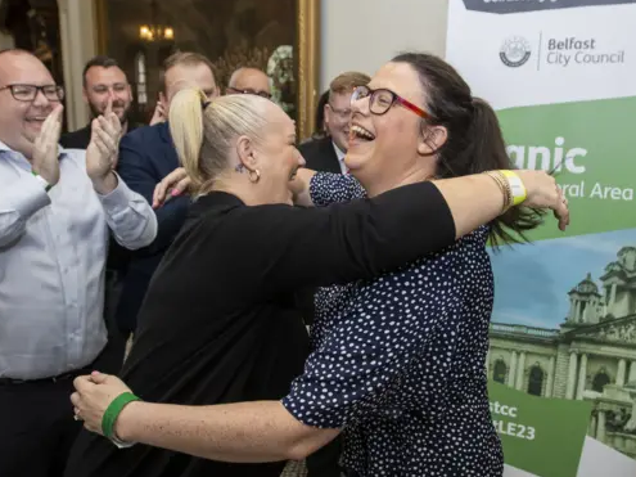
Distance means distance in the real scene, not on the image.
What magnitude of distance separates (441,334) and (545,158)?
1419mm

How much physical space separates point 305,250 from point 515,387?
1.67 meters

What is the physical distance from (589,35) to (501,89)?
0.33 m

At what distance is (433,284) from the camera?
0.92 metres

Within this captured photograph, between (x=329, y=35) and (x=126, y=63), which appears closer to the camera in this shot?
(x=329, y=35)

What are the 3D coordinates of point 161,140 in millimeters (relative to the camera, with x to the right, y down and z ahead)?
(-600, -373, 2208)

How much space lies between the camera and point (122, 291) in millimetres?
2120

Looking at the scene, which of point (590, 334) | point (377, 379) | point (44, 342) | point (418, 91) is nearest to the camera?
point (377, 379)

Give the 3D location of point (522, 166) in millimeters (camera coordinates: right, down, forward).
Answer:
(766, -271, 2216)

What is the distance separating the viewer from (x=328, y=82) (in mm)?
3373

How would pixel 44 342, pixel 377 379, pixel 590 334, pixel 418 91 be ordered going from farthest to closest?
1. pixel 590 334
2. pixel 44 342
3. pixel 418 91
4. pixel 377 379

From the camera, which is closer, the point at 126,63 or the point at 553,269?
the point at 553,269

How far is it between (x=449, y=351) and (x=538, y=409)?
1499 millimetres

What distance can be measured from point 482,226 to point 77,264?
1169mm

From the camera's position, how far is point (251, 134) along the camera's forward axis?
4.03 ft

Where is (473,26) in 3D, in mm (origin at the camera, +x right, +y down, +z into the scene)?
(583, -796, 2198)

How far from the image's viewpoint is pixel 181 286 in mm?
1048

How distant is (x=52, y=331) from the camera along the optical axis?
1.62 m

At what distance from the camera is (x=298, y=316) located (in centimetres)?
118

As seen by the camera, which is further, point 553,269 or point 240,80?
point 240,80

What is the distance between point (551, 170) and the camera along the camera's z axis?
2.12m

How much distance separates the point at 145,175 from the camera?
2.14m

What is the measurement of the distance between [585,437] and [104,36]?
4829 mm
